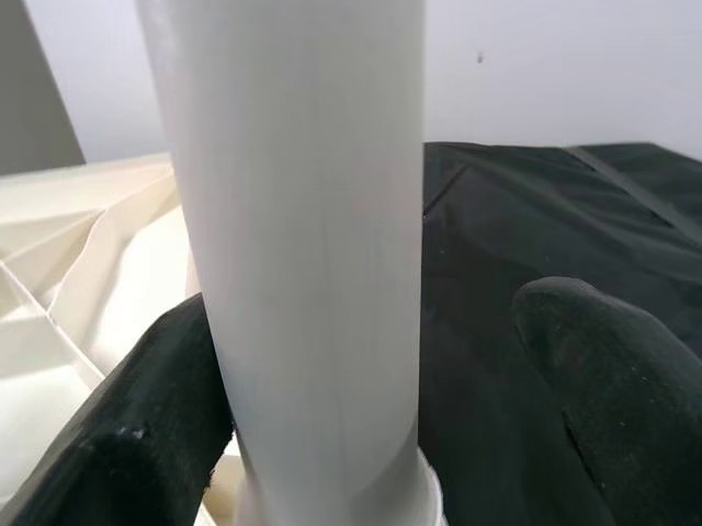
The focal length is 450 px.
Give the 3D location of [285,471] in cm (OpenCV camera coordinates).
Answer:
(-1.1, 3.6, 7.3)

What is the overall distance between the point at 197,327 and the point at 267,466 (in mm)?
26

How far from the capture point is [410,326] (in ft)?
0.23

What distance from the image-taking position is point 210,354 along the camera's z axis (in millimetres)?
70

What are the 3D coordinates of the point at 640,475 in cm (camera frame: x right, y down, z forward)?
(4.0, 3.1, 6.2)

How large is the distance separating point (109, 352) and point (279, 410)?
0.22 m

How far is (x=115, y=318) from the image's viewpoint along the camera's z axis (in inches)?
10.76

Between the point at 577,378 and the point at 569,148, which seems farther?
the point at 569,148

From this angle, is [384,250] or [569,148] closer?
[384,250]

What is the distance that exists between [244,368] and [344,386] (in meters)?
0.01

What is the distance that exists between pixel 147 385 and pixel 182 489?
0.02 meters

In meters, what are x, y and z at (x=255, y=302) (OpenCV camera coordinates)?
(-0.013, 0.006, 0.061)

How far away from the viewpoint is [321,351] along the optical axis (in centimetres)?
6.2

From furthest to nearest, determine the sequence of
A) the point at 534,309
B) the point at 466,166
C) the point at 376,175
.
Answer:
the point at 466,166
the point at 534,309
the point at 376,175

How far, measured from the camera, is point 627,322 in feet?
0.23

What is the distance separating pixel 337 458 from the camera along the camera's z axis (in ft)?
0.23

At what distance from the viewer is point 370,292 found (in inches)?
2.42

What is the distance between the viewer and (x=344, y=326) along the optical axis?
0.06 metres

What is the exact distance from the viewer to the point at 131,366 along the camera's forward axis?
0.07 meters

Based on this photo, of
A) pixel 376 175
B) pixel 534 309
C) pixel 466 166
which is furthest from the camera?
pixel 466 166

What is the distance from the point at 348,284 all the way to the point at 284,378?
17 mm

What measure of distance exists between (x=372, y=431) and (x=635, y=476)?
0.04 m

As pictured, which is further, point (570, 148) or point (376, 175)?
point (570, 148)
